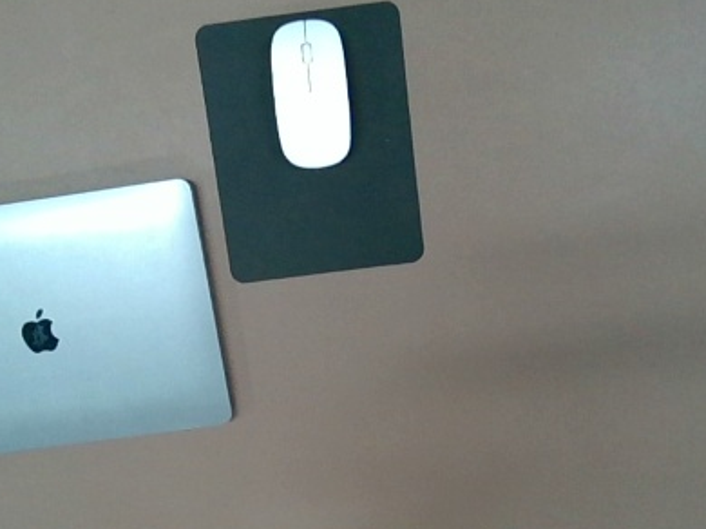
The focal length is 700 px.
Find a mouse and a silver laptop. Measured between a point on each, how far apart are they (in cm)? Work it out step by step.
Mouse: pixel (308, 69), depth ≈ 54.4 cm
Silver laptop: pixel (51, 321), depth ≈ 59.6 cm
Difference across the image ≈ 29.6 cm
Depth difference = 59.6 - 54.4 = 5.2 cm
Total distance = √(difference across the image² + depth difference²) = √(29.6² + 5.2²) = 30.1 cm
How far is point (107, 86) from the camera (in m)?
0.564
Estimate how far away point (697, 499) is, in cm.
64.2
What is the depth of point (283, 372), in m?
0.614
